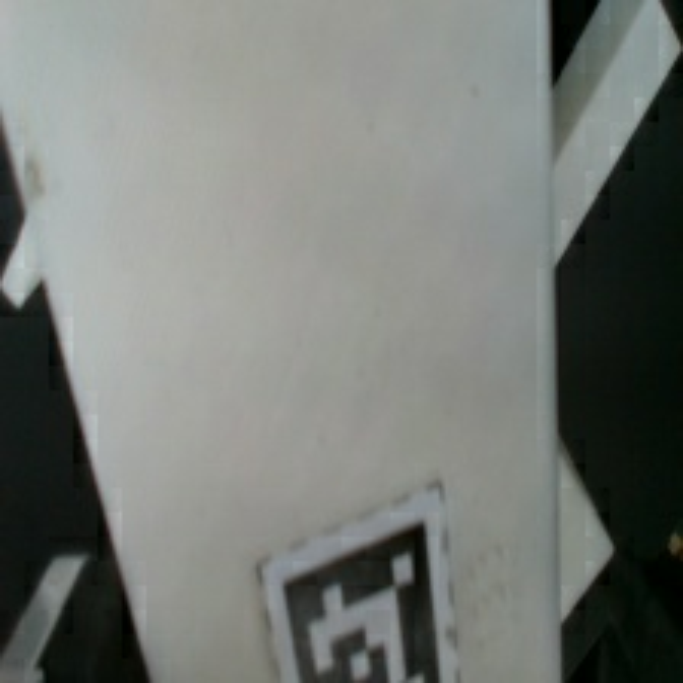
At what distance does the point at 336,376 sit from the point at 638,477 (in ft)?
0.935

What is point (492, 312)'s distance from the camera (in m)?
0.049

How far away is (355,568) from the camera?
61 mm

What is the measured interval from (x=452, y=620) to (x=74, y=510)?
0.825ft

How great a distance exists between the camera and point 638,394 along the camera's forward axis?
26.3 cm

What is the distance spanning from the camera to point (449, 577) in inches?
2.19

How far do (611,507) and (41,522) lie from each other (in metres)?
0.315

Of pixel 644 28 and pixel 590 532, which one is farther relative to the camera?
pixel 644 28

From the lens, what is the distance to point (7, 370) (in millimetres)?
236

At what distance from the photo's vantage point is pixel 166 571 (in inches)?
2.00

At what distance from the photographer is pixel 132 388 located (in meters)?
0.047

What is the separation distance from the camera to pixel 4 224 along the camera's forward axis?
18.7 cm

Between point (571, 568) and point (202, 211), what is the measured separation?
97mm

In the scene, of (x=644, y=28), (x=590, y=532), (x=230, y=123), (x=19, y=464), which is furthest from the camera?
(x=19, y=464)

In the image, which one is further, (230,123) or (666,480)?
(666,480)

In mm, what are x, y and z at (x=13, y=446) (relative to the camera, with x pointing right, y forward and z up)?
(-169, 245, -32)

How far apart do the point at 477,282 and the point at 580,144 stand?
0.177 m

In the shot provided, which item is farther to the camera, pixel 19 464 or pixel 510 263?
pixel 19 464

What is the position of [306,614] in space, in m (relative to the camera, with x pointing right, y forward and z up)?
(-0.005, 0.062, -0.020)

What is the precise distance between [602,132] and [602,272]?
0.060 meters

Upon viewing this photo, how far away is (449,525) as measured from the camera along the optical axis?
5.3 centimetres

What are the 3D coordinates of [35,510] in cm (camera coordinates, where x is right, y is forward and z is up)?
(-16.4, 25.4, -5.2)

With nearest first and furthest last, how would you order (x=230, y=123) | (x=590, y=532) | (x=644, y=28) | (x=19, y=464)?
(x=230, y=123)
(x=590, y=532)
(x=644, y=28)
(x=19, y=464)
